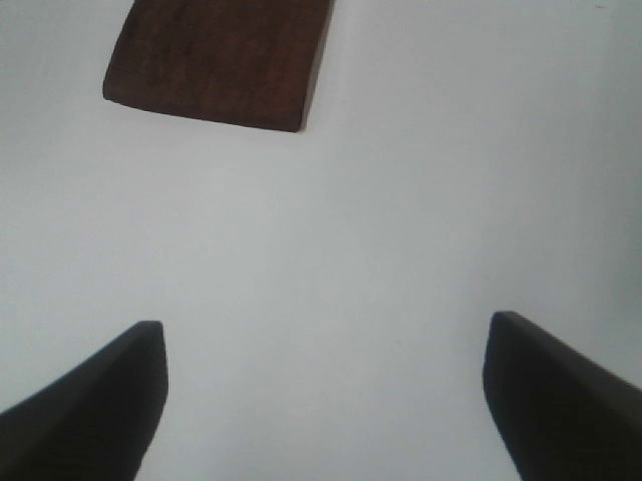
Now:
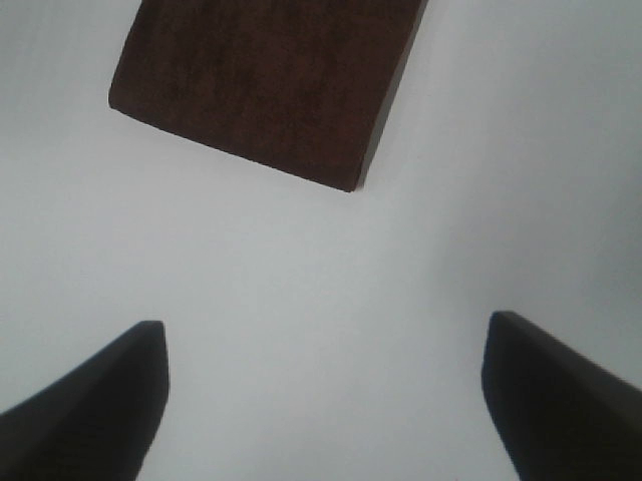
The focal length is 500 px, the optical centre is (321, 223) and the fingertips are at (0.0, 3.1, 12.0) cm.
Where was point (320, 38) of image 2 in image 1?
[263, 25]
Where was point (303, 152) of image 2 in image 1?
[257, 108]
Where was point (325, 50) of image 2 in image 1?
[268, 33]
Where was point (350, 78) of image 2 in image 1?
[288, 49]
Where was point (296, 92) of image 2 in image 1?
[248, 66]
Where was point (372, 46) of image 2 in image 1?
[301, 26]
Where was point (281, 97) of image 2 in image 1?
[237, 71]
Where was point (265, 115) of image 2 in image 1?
[226, 85]
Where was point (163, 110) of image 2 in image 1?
[146, 95]
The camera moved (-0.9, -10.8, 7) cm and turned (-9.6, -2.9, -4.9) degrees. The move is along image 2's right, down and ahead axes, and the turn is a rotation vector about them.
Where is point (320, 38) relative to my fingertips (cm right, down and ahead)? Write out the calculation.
Same point in image 1: (263, 25)
Lens distortion: small
Corrected for the turn = (263, 25) rotated by (9.6, 2.9, 4.9) degrees = (307, -82)
Shift in y = -82 - 38 = -120 px
Pixels from centre = -82 - 223 = -305 px
Depth = (focal length * move down - pixels from centre * move ahead) / shift = (500 * (-10.8) - (-305) * 7) / (-120) = (-5400 - (-2135)) / (-120) = -3265 / (-120) = 27.2 cm
Right of the camera = (x - centre x) * depth / focal length = (320 - 321) * 27.2 / 500 = -0.1 cm
Down from the camera = (y - centre y) * depth / focal length = (38 - 223) * 27.2 / 500 = -10.1 cm
Offset = (right, down, depth) - fingertips = (-0.1, -10.1, 27.2) - (0.0, 3.1, 12.0) = (-0.1, -13.2, 15.2) cm
Between the fingers? no
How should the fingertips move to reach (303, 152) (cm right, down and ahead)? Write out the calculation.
Same point in image 1: (257, 108)
Lens distortion: small
Corrected for the turn = (257, 108) rotated by (9.6, 2.9, 4.9) degrees = (294, 12)
Shift in y = 12 - 152 = -140 px
Pixels from centre = 12 - 223 = -211 px
Depth = (focal length * move down - pixels from centre * move ahead) / shift = (500 * (-10.8) - (-211) * 7) / (-140) = (-5400 - (-1477)) / (-140) = -3923 / (-140) = 28.0 cm
Right of the camera = (x - centre x) * depth / focal length = (303 - 321) * 28.0 / 500 = -1.0 cm
Down from the camera = (y - centre y) * depth / focal length = (152 - 223) * 28.0 / 500 = -4.0 cm
Offset = (right, down, depth) - fingertips = (-1.0, -4.0, 28.0) - (0.0, 3.1, 12.0) = (-1.0, -7.1, 16.0) cm
Between the fingers? no
